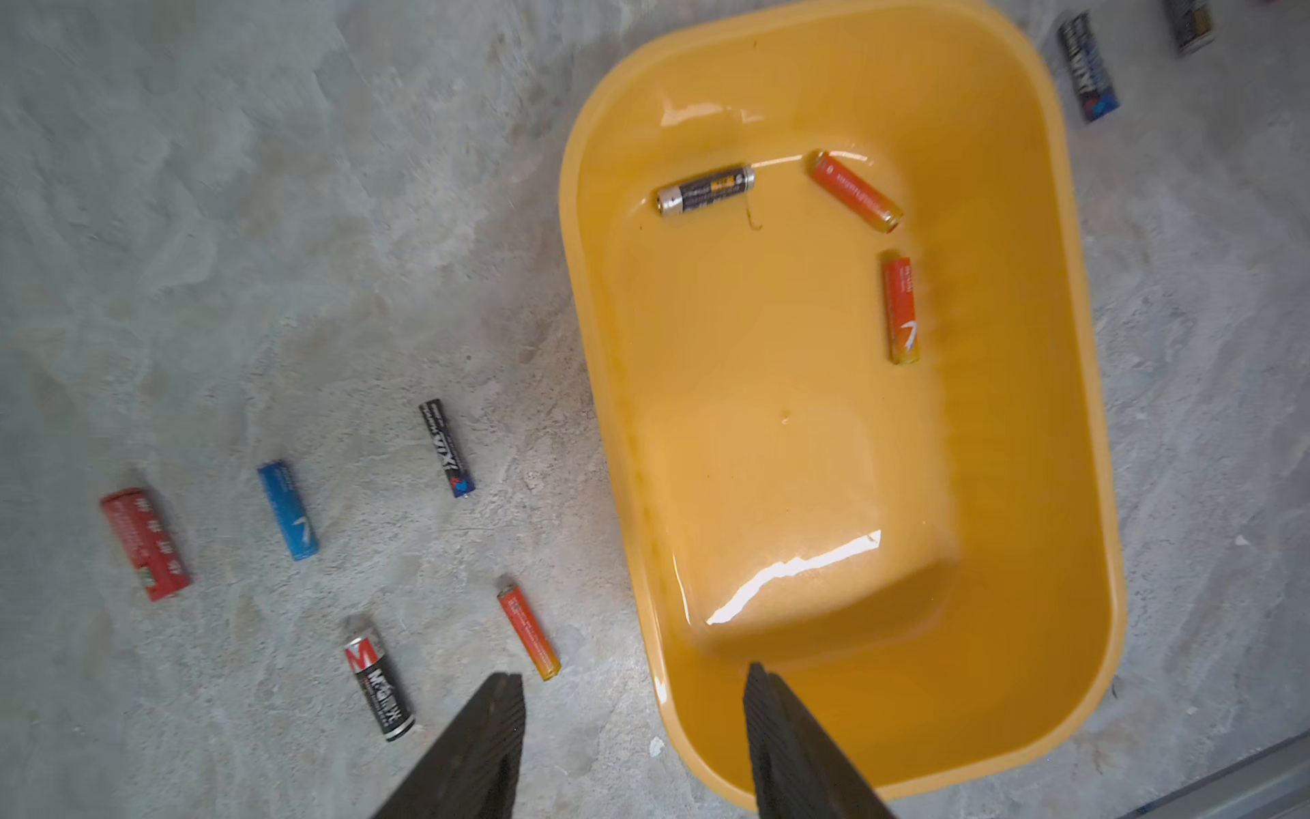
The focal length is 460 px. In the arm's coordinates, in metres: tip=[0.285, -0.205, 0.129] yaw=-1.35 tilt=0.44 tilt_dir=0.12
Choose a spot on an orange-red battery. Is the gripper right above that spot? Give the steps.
Orange-red battery: pixel (512, 598)
Spot straight below the gripper: (628, 533)
Offset right in the image ~ -0.052 m
Offset up in the image ~ -0.025 m
Image right, in the arm's axes = (cos(yaw), sin(yaw)) = (cos(-1.35), sin(-1.35)) = (0.219, -0.976)
Image up, in the arm's axes = (-sin(yaw), cos(yaw)) = (0.976, 0.219)
Move = offset right * image right + offset up * image up = -0.052 * (0.219, -0.976) + (-0.025) * (0.976, 0.219) = (-0.036, 0.045) m
Target = tip + move = (0.285, -0.205) + (-0.036, 0.045) = (0.249, -0.160) m
Distance to move = sqrt((-0.036)**2 + 0.045**2) = 0.058 m
Lined up (within 0.02 m)? 0.058 >= 0.02, so no
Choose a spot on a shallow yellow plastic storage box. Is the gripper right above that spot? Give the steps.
Shallow yellow plastic storage box: pixel (866, 516)
Spot straight below the gripper: (628, 533)
Offset right in the image ~ 0.111 m
Offset up in the image ~ 0.006 m
Image right, in the arm's axes = (cos(yaw), sin(yaw)) = (cos(-1.35), sin(-1.35)) = (0.219, -0.976)
Image up, in the arm's axes = (-sin(yaw), cos(yaw)) = (0.976, 0.219)
Move = offset right * image right + offset up * image up = 0.111 * (0.219, -0.976) + 0.006 * (0.976, 0.219) = (0.030, -0.107) m
Target = tip + move = (0.285, -0.205) + (0.030, -0.107) = (0.315, -0.312) m
Distance to move = sqrt(0.030**2 + (-0.107)**2) = 0.111 m
Lined up (within 0.02 m)? 0.111 >= 0.02, so no
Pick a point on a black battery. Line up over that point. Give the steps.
Black battery: pixel (366, 655)
Spot straight below the gripper: (628, 533)
Offset right in the image ~ -0.115 m
Offset up in the image ~ -0.048 m
Image right, in the arm's axes = (cos(yaw), sin(yaw)) = (cos(-1.35), sin(-1.35)) = (0.219, -0.976)
Image up, in the arm's axes = (-sin(yaw), cos(yaw)) = (0.976, 0.219)
Move = offset right * image right + offset up * image up = -0.115 * (0.219, -0.976) + (-0.048) * (0.976, 0.219) = (-0.072, 0.102) m
Target = tip + move = (0.285, -0.205) + (-0.072, 0.102) = (0.213, -0.103) m
Distance to move = sqrt((-0.072)**2 + 0.102**2) = 0.125 m
Lined up to begin with (within 0.02 m)? 0.125 >= 0.02, so no
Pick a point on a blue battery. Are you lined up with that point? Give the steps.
Blue battery: pixel (275, 473)
Spot straight below the gripper: (628, 533)
Offset right in the image ~ -0.153 m
Offset up in the image ~ 0.028 m
Image right, in the arm's axes = (cos(yaw), sin(yaw)) = (cos(-1.35), sin(-1.35)) = (0.219, -0.976)
Image up, in the arm's axes = (-sin(yaw), cos(yaw)) = (0.976, 0.219)
Move = offset right * image right + offset up * image up = -0.153 * (0.219, -0.976) + 0.028 * (0.976, 0.219) = (-0.006, 0.155) m
Target = tip + move = (0.285, -0.205) + (-0.006, 0.155) = (0.279, -0.050) m
Distance to move = sqrt((-0.006)**2 + 0.155**2) = 0.155 m
Lined up (within 0.02 m)? 0.155 >= 0.02, so no
